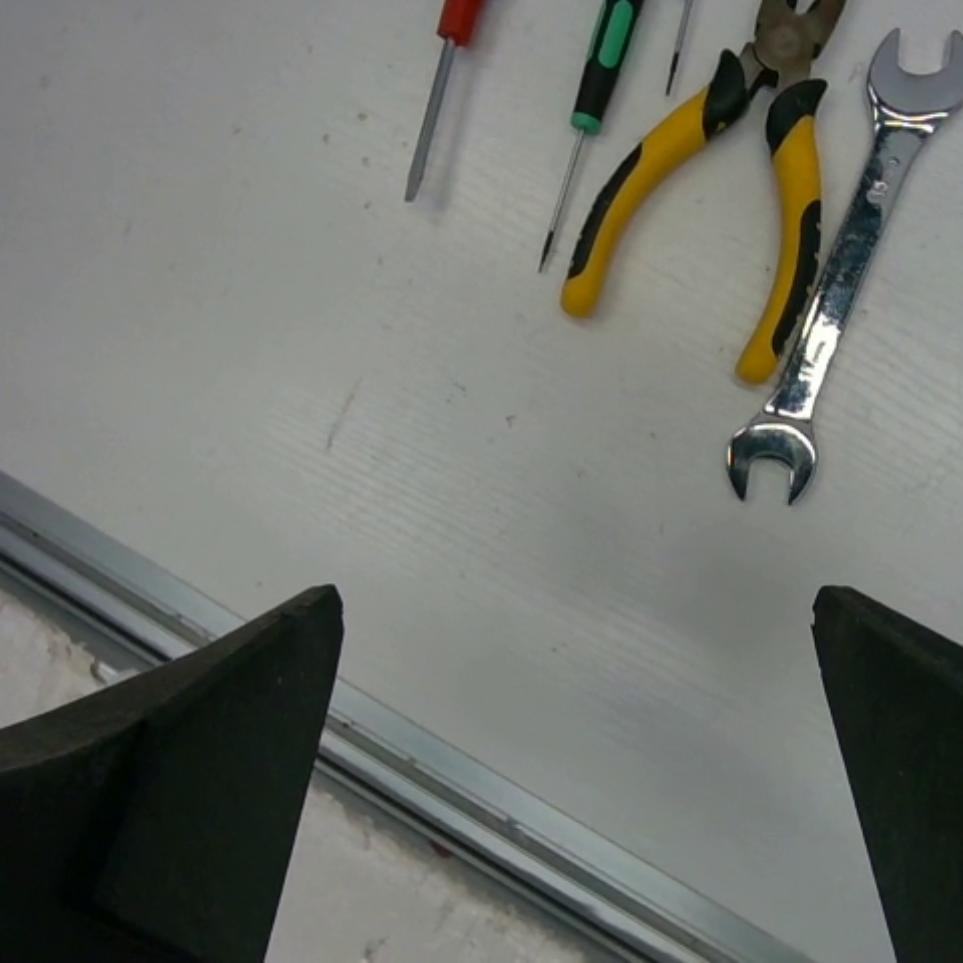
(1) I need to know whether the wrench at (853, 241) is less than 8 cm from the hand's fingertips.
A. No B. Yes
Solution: A
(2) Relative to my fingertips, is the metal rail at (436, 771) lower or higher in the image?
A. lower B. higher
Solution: A
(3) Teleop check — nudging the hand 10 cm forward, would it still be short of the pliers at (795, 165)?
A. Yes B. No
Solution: A
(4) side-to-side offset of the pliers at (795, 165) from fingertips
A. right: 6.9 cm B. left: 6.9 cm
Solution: A
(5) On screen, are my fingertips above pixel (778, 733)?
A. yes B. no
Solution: A
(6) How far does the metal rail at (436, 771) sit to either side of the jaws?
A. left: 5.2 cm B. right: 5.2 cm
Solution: A
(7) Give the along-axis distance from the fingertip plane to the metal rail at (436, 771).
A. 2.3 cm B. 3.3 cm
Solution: B
